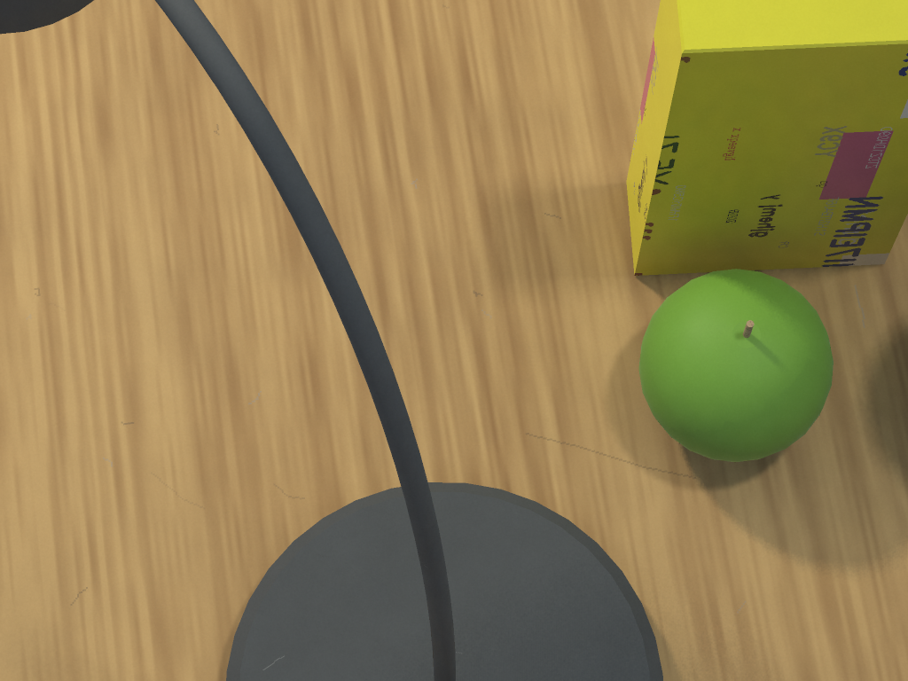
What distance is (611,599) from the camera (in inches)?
33.43

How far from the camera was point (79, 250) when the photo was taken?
911 millimetres

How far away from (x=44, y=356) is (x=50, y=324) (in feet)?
0.041

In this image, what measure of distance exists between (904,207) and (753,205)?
0.054 metres

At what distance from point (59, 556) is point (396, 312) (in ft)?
0.487

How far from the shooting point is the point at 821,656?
0.862 metres

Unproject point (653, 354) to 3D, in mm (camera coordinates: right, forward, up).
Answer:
(68, 852, -5)

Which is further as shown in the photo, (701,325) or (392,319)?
(392,319)

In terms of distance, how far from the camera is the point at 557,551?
2.805 ft

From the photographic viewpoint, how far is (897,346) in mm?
902

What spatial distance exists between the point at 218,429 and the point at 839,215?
0.757ft

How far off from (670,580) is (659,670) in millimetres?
39

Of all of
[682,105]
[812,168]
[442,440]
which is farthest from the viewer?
[442,440]

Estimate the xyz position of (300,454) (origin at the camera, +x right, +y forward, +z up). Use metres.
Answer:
(-0.054, 0.885, -0.040)

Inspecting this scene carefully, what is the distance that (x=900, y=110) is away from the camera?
0.788 metres

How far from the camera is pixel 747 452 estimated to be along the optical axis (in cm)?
85.0

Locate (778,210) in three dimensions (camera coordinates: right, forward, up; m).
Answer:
(0.111, 0.859, 0.045)

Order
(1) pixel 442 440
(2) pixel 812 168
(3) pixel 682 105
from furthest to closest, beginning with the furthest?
(1) pixel 442 440
(2) pixel 812 168
(3) pixel 682 105

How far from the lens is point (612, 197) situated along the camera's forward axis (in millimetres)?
921

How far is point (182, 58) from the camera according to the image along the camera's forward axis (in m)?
0.939

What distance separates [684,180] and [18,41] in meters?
0.271

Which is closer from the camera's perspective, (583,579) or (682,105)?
(682,105)
